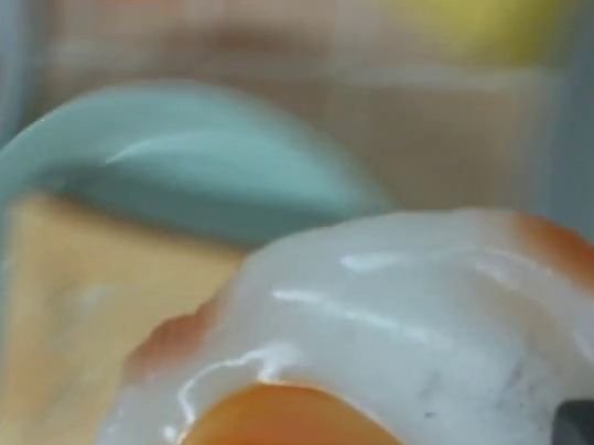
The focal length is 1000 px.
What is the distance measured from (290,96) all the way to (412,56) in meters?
0.04

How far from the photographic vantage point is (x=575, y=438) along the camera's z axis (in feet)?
0.34

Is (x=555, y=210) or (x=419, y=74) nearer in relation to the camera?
(x=555, y=210)

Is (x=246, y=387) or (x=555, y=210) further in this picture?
(x=555, y=210)

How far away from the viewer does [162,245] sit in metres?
0.25

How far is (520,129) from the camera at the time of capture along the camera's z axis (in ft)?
0.73

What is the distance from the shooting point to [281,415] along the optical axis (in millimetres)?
116

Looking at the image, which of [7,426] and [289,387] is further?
[7,426]

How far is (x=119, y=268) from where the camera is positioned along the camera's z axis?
252 mm

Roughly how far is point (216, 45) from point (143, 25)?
2.9 centimetres

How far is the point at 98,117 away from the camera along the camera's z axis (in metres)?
0.27

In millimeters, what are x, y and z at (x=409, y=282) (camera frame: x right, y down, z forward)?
(13, 7, 115)

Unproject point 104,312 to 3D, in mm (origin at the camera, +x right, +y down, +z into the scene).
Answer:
(-49, 23, 249)

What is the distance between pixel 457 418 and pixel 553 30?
0.11 meters

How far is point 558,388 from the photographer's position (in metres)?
0.11

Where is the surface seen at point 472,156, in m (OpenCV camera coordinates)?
(0.039, -0.015, 0.228)

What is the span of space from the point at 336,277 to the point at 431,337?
0.044 feet

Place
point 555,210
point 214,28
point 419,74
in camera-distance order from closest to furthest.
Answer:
point 555,210 → point 419,74 → point 214,28

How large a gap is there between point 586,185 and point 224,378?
0.338 ft

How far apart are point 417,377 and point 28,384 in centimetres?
16.3

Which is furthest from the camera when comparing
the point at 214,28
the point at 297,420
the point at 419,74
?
the point at 214,28

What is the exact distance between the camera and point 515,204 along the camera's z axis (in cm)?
22.1

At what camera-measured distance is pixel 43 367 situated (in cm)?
25.2
